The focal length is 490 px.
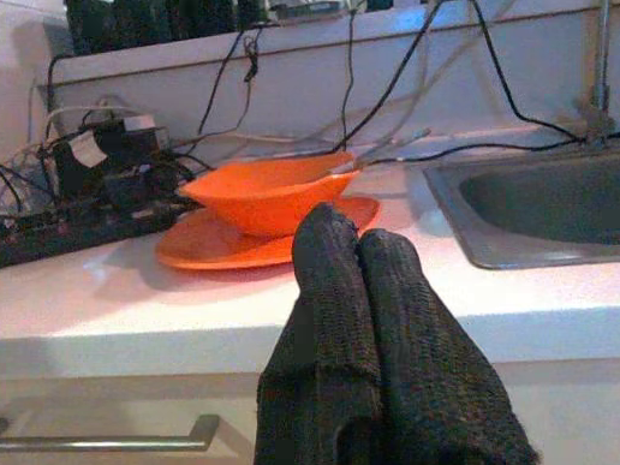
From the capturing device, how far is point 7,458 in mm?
401

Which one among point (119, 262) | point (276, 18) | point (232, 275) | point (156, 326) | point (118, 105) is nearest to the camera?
point (156, 326)

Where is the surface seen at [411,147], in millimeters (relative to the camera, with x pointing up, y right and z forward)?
(132, 158, 755)

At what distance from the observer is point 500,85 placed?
2.338 ft

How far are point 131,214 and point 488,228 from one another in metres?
0.394

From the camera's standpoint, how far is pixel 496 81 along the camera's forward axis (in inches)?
28.00

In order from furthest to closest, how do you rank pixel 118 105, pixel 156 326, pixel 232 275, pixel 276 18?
pixel 118 105, pixel 276 18, pixel 232 275, pixel 156 326

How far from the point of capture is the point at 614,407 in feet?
0.987

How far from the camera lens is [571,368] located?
0.953ft

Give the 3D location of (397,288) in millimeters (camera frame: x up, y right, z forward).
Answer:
(-9, 13, 74)

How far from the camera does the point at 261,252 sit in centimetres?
42.8

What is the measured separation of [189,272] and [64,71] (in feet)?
1.866

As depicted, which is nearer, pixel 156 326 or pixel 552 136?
pixel 156 326

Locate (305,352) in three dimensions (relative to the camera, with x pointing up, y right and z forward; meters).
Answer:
(-0.016, -0.001, 0.066)

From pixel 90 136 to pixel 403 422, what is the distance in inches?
29.37

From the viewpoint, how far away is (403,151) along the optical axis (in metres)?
0.757

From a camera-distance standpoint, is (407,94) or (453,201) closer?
(453,201)

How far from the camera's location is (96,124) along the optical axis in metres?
0.736

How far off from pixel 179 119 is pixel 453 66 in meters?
0.438

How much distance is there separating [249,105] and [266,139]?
0.060 m

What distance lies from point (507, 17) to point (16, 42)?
755mm

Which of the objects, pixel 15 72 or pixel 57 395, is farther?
pixel 15 72

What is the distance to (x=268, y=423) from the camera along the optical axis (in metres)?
0.063
